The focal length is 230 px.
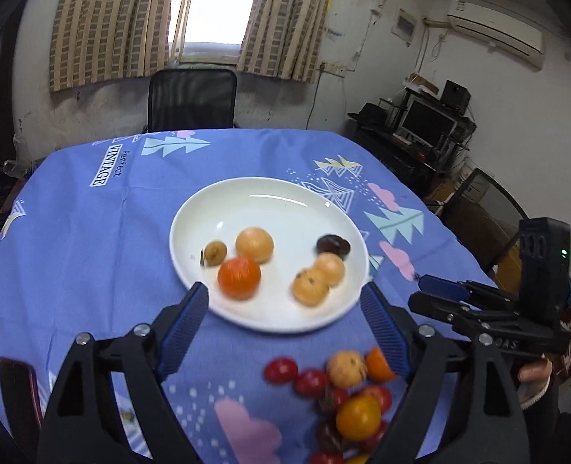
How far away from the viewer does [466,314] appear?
122mm

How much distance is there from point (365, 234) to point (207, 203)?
10.30 inches

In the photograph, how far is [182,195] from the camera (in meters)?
0.34

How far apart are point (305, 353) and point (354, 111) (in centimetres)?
174.4

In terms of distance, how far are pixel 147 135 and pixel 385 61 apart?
5.699ft

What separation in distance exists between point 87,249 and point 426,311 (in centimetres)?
38.4

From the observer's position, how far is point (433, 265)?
354 millimetres

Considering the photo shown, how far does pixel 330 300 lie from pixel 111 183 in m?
0.41

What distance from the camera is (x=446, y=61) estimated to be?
3.568 ft

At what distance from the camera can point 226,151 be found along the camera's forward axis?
0.47 metres

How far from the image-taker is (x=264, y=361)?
0.20m

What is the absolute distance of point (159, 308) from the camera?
0.21 meters

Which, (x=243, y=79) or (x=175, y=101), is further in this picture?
(x=243, y=79)

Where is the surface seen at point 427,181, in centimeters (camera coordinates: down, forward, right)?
(-31.8, 124.8, 92.0)

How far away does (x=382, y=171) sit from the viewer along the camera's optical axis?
561mm

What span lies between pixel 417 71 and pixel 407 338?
2191 mm

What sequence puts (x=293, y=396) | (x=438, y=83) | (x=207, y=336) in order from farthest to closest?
(x=438, y=83) > (x=207, y=336) > (x=293, y=396)

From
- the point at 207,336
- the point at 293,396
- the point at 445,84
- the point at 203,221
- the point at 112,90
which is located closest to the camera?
the point at 293,396

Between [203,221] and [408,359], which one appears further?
[203,221]

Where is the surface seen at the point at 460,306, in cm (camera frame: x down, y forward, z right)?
(5.9, 13.1, 13.5)

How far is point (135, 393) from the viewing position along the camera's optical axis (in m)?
0.04

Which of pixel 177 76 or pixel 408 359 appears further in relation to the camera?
pixel 177 76

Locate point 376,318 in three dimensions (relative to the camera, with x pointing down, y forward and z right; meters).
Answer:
(0.041, 0.095, 0.042)
